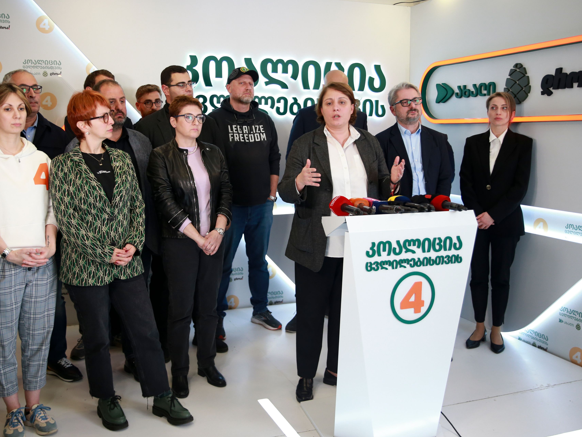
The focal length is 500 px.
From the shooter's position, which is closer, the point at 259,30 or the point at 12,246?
the point at 12,246

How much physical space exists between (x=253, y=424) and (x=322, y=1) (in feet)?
12.5

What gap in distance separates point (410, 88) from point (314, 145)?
1.09m

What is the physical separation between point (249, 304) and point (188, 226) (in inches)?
85.0

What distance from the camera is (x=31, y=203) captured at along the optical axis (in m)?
2.46

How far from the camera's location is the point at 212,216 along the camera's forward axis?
2.98 metres

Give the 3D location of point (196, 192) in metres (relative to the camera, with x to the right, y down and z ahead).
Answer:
(-0.55, -0.15, 2.88)

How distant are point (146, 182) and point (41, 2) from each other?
2053 millimetres

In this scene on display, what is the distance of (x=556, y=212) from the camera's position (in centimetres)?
365

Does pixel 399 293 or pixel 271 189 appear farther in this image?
pixel 271 189

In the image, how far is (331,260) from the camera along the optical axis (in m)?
2.81

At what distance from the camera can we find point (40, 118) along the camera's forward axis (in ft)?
10.3

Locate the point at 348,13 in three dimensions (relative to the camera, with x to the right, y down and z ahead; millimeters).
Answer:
(558, -1984, 4837)

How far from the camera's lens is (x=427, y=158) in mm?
3533

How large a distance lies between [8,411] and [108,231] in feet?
3.57

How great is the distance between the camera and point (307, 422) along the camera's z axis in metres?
2.72

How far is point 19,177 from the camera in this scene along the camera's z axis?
95.9 inches

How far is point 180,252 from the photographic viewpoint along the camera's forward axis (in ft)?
9.37

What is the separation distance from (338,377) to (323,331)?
1.59 m

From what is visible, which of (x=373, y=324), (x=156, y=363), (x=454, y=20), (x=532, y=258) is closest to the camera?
(x=373, y=324)

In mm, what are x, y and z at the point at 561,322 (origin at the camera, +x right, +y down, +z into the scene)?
(1965, 755, 3634)

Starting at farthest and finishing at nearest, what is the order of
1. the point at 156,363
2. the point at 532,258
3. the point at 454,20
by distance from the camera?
the point at 454,20
the point at 532,258
the point at 156,363
